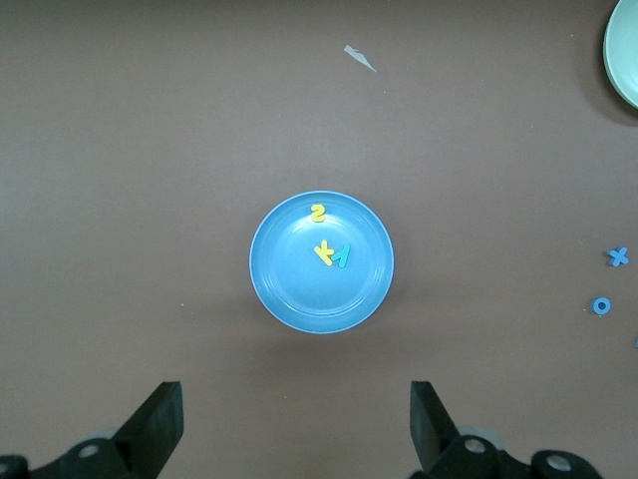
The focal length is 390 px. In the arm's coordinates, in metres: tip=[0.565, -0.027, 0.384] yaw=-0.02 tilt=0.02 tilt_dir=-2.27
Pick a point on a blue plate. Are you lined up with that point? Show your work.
Blue plate: pixel (322, 256)
Spot straight below the gripper: (318, 259)
Offset right in the image ~ 0.005 m
Offset up in the image ~ 0.004 m
Image right, in the arm's axes = (cos(yaw), sin(yaw)) = (cos(-0.02), sin(-0.02)) = (1.000, -0.020)
Image up, in the arm's axes = (-sin(yaw), cos(yaw)) = (0.020, 1.000)
Move = offset right * image right + offset up * image up = 0.005 * (1.000, -0.020) + 0.004 * (0.020, 1.000) = (0.005, 0.004) m
New position = tip + move = (0.565, -0.027) + (0.005, 0.004) = (0.570, -0.023) m
Length of the move = sqrt(0.005**2 + 0.004**2) = 0.006 m
Lined up (within 0.02 m)? 0.006 < 0.02, so yes
